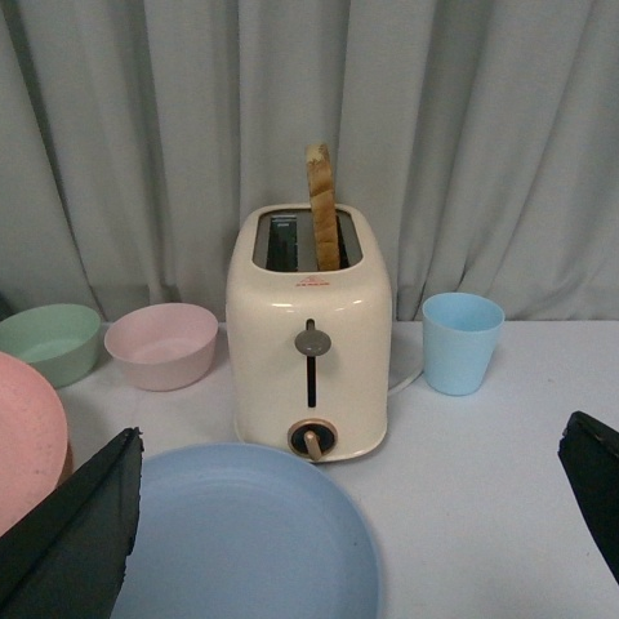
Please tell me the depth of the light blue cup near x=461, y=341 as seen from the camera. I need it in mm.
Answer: It's 469 mm away.
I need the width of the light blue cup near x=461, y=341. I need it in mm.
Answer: 67 mm wide.
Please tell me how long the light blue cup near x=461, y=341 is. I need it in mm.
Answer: Looks like 102 mm.
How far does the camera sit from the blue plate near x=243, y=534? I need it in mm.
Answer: Looks like 372 mm.
